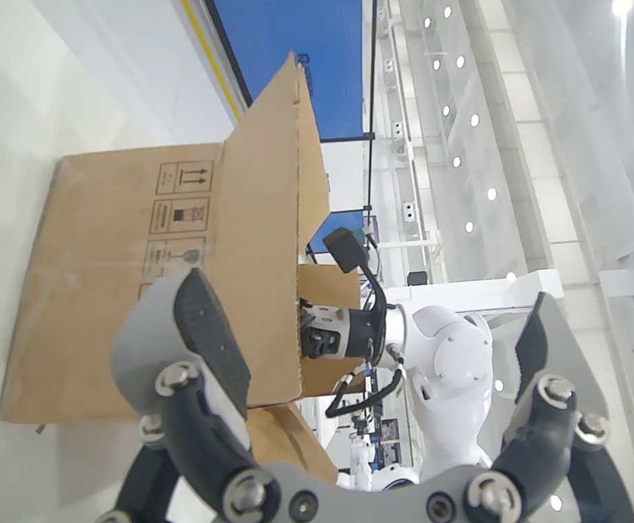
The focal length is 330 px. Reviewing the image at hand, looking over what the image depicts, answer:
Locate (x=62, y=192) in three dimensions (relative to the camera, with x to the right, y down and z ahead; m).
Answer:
(-0.228, -0.061, 0.324)

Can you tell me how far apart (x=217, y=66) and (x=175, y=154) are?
2.69m

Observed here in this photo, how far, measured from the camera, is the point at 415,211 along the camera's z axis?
6436 millimetres

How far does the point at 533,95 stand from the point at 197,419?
6169 mm

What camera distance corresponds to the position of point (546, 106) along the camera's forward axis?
14.483 ft

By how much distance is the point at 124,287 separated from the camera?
27.9 cm

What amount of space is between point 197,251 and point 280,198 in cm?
10.2

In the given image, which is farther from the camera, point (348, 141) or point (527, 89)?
point (527, 89)

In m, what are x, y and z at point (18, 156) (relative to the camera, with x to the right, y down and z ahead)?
(-0.249, -0.088, 0.301)

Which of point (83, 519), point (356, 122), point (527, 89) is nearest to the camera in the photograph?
point (83, 519)

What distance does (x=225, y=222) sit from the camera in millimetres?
275

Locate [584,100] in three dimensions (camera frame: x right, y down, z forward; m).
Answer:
(3.478, -2.163, 3.769)

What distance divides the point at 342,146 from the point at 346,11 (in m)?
1.35

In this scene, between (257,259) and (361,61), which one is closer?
(257,259)

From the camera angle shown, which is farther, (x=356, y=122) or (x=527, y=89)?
(x=527, y=89)

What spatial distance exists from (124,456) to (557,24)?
6.32 m

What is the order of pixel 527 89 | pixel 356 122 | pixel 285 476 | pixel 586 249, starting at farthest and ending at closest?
pixel 527 89, pixel 586 249, pixel 356 122, pixel 285 476

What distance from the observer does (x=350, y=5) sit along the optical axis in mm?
2179

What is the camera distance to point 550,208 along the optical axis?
4.07 m

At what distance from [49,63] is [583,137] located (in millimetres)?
5371

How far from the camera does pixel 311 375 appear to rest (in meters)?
0.53

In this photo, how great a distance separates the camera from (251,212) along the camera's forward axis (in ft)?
0.80

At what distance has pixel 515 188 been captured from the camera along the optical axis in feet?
15.71
